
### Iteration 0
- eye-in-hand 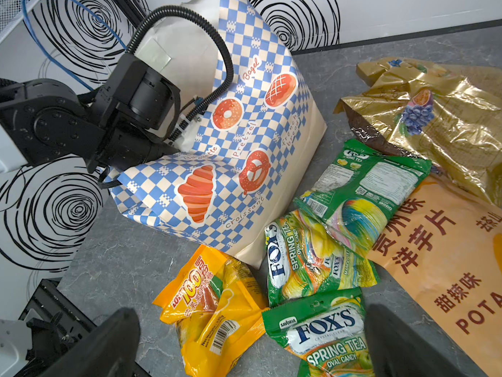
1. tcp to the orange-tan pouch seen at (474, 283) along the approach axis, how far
about 12.2 cm

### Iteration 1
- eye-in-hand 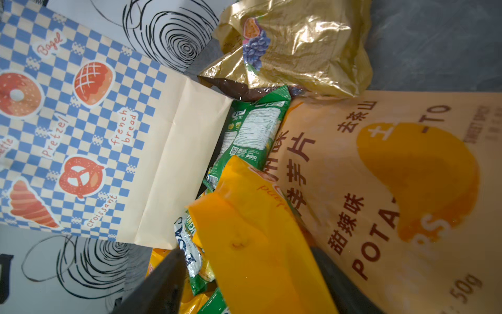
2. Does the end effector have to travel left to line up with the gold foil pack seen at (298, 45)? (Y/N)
N
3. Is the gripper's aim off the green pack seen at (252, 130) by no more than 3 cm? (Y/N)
Y

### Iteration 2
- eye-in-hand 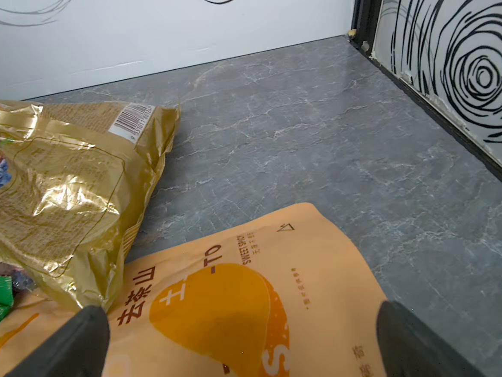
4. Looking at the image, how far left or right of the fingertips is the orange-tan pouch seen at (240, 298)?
right: 0.1 cm
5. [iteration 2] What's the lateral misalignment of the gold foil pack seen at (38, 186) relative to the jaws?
left: 14.3 cm
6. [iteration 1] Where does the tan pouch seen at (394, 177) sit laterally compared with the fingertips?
right: 10.6 cm
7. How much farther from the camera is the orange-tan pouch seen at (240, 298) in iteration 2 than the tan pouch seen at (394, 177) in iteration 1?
2.6 cm
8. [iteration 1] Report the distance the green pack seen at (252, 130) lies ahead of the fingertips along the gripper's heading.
about 16.4 cm
